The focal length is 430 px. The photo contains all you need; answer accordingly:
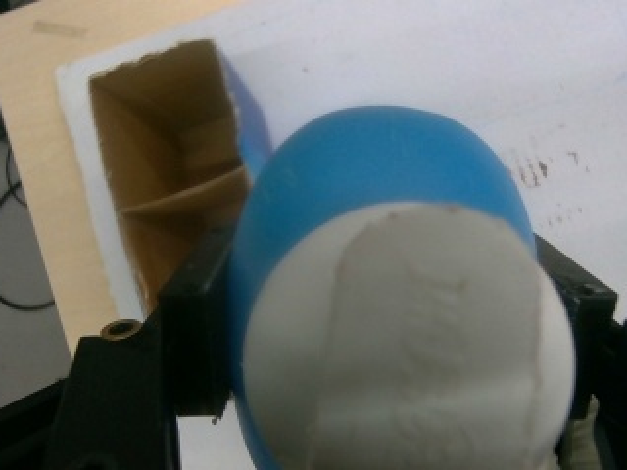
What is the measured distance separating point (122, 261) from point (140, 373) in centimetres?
45.5

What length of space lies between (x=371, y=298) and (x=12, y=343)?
1.46 meters

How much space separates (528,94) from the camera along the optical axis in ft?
1.41

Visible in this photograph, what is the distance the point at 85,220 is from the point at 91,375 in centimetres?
49.3

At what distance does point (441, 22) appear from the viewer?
437mm

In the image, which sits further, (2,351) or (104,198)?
(2,351)

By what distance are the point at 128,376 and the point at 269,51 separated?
1.474 feet

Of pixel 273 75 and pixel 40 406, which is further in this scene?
pixel 273 75

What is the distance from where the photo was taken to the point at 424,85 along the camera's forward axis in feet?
1.44

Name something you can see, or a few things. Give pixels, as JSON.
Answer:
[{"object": "bottle", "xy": [379, 206]}]

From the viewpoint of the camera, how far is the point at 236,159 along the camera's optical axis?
45.4 centimetres

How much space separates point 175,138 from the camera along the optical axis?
448mm

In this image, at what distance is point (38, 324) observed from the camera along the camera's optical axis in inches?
47.08

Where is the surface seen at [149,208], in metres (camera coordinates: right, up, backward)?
(-0.116, 0.019, -0.306)

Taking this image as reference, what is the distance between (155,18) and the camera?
47.7cm

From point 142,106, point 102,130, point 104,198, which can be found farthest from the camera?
point 104,198

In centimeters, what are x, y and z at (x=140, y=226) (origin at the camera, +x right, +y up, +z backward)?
(-13.0, 0.7, -32.1)

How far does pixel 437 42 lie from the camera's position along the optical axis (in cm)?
43.8
